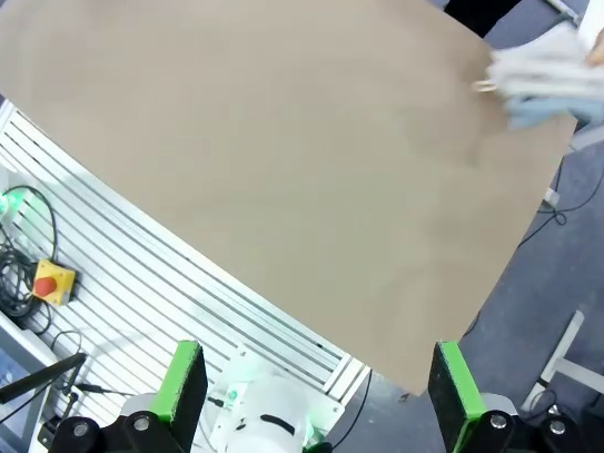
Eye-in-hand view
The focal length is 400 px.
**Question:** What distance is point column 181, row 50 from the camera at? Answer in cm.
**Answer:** 63.9 centimeters

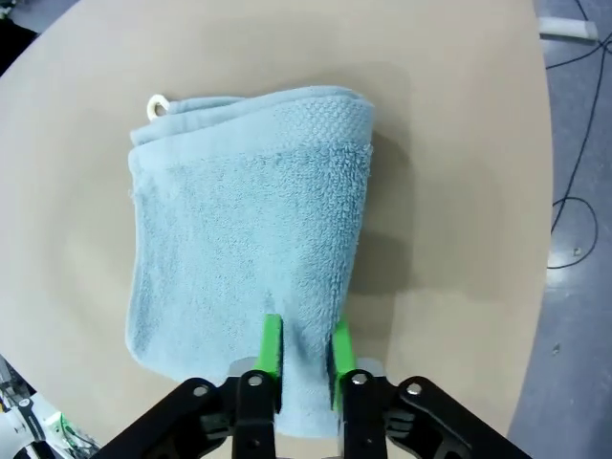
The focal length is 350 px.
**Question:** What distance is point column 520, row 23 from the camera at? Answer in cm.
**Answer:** 13.0 centimeters

